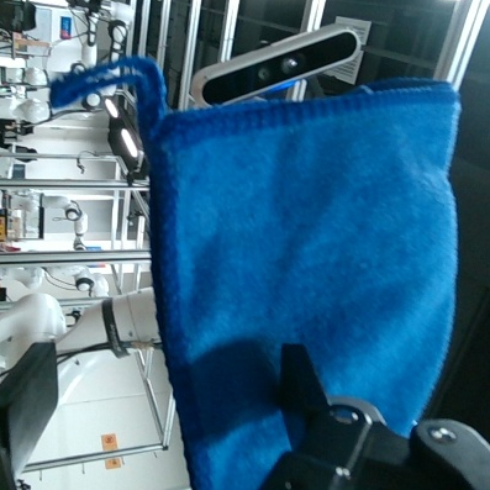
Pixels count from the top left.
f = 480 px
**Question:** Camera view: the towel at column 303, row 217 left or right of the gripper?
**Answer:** Confirmed: right.

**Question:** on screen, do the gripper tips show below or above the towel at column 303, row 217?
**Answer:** The gripper tips appear below the towel at column 303, row 217 in the picture.

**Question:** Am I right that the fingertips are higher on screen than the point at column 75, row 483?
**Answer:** Yes.

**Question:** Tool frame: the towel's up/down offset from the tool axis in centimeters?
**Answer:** 5.7 centimetres up relative to the gripper axis.

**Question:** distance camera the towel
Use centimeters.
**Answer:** Roughly 15.5 centimetres.

